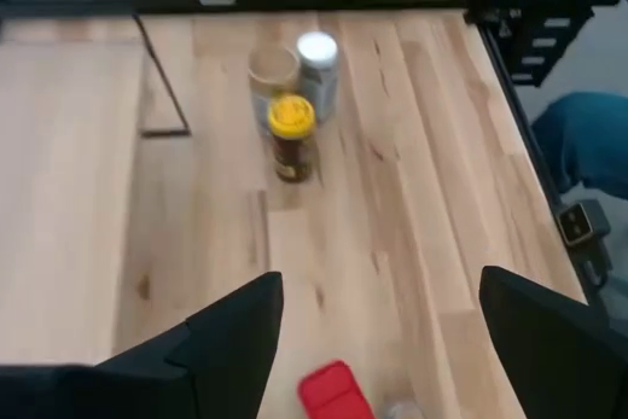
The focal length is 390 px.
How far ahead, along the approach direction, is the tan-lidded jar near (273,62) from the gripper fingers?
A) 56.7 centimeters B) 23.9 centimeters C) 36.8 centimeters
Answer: C
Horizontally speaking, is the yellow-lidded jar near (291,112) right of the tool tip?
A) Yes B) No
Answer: B
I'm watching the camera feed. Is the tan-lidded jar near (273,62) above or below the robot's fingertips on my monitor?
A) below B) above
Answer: B
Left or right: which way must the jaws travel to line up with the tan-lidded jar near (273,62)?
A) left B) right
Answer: A
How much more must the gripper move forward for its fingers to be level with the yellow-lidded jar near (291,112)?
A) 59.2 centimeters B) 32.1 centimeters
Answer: B
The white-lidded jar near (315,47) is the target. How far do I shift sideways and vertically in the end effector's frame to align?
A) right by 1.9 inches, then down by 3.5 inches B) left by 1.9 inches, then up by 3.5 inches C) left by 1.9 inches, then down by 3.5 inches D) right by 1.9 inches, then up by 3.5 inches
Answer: B
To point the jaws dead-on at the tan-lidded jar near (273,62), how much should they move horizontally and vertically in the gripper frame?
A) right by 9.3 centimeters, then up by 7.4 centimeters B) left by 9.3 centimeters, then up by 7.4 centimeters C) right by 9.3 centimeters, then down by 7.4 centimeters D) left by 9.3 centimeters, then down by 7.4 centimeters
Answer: B
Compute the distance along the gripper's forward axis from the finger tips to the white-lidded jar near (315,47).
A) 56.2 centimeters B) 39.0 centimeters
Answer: B
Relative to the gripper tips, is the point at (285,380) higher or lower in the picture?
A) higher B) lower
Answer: B
